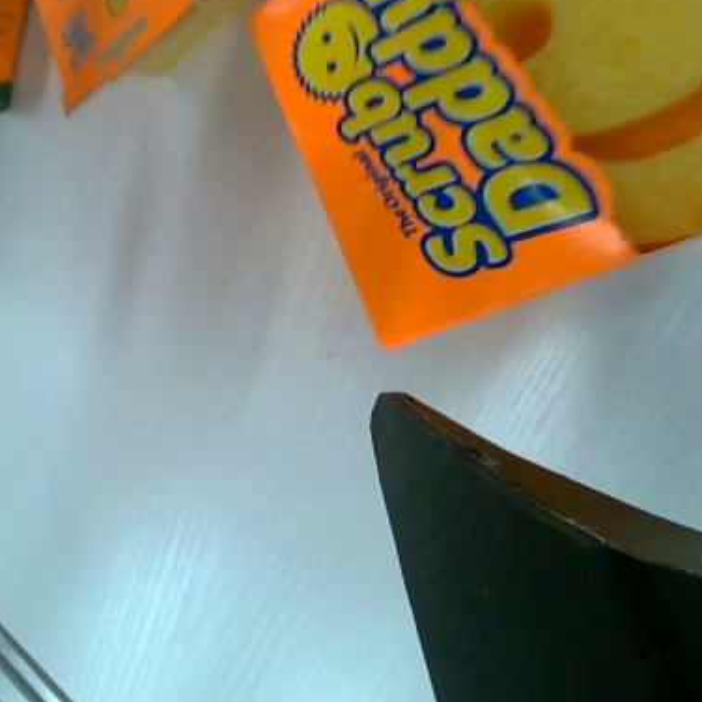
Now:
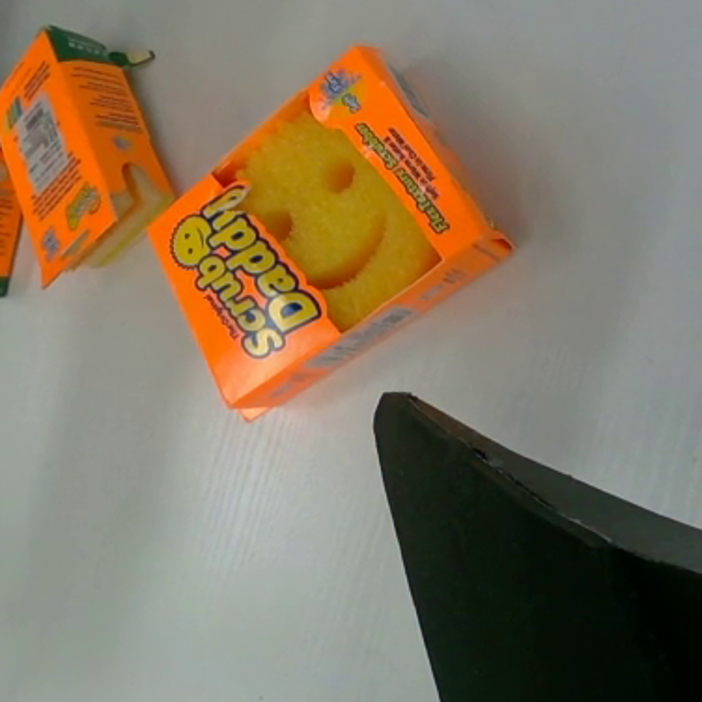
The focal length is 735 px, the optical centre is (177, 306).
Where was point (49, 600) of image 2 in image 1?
[77, 525]
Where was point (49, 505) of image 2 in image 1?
[76, 408]
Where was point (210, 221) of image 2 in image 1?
[376, 12]
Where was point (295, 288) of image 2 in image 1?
[547, 156]
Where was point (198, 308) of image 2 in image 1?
[341, 175]
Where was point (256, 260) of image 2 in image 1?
[469, 95]
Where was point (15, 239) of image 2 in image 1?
[21, 24]
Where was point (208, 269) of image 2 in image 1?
[365, 104]
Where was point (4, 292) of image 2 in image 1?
[6, 105]
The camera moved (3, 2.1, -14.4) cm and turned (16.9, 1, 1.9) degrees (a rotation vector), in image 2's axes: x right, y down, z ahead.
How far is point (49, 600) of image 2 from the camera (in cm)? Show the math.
Same point in image 1: (77, 525)
Lens distortion: small
Without the rotation = (77, 525) rotated by (-16.9, -1, -1.9) degrees = (60, 798)
Disparity in y = 798 - 600 = 198 px
Pixels from centre = 798 - 306 = 492 px
Depth = (focal length * move down - pixels from centre * move ahead) / disparity = (735 * 2.1 - 492 * (-14.4)) / 198 = (1543.5 - (-7084.8)) / 198 = 8628.3 / 198 = 43.6 cm
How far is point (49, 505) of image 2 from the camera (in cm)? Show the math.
Same point in image 1: (76, 408)
Lens distortion: small
Without the rotation = (76, 408) rotated by (-16.9, -1, -1.9) degrees = (60, 650)
Disparity in y = 650 - 505 = 145 px
Pixels from centre = 650 - 306 = 344 px
Depth = (focal length * move down - pixels from centre * move ahead) / disparity = (735 * 2.1 - 344 * (-14.4)) / 145 = (1543.5 - (-4953.6)) / 145 = 6497.1 / 145 = 44.8 cm
